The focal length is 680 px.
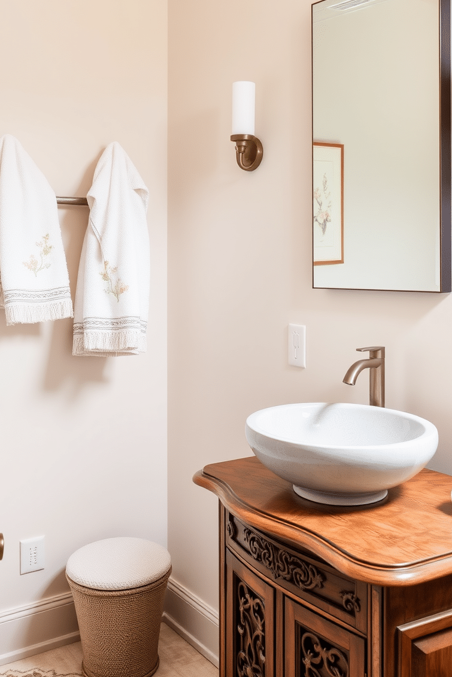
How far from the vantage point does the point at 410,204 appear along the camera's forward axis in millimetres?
1515

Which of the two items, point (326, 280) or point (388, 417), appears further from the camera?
point (326, 280)

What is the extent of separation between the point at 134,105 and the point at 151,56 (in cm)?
20

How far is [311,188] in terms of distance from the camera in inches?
72.3

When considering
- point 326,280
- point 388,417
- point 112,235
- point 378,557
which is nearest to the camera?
point 378,557

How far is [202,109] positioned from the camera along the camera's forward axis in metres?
2.28

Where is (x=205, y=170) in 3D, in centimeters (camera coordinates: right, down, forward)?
(-7, -56, 227)

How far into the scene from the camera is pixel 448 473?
1.51 m

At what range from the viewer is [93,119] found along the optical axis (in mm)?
2325

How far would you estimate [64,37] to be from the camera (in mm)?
2242

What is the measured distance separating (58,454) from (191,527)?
533mm

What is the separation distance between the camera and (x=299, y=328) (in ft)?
6.26

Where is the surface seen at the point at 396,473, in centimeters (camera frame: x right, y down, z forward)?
(30, 24, 122)

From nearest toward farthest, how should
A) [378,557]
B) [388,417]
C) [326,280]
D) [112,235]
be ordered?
1. [378,557]
2. [388,417]
3. [326,280]
4. [112,235]

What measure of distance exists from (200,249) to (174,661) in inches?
53.6

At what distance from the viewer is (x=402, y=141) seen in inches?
60.0

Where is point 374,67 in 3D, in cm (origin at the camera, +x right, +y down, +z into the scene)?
(35, -64, 158)

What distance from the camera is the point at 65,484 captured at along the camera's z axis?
2368 millimetres

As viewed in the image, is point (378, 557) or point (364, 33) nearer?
point (378, 557)

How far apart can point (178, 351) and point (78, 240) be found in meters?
0.53

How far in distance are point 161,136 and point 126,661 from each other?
176cm

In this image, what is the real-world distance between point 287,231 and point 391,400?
59cm

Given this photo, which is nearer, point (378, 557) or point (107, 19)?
point (378, 557)
